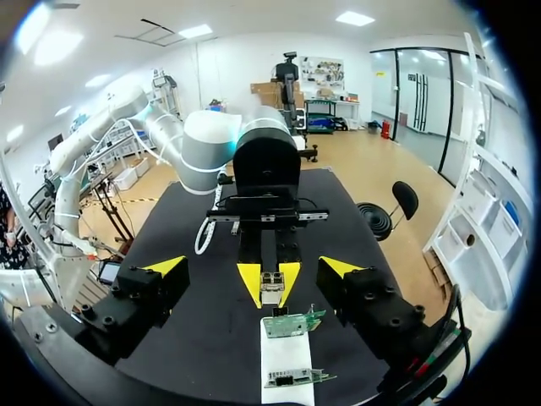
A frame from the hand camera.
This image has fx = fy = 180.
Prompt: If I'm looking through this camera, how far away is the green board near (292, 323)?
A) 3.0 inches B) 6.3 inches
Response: B

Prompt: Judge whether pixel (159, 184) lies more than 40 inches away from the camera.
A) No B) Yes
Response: B

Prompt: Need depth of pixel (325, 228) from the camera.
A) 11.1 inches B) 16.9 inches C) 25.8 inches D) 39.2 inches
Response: B

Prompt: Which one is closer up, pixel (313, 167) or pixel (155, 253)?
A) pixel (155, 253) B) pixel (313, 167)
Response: A

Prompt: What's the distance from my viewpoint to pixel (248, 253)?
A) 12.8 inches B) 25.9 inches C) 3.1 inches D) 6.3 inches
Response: D

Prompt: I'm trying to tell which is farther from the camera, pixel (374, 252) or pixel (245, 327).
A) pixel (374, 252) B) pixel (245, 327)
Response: A

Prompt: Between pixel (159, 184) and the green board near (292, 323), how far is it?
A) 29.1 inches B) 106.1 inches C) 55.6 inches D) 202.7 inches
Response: B

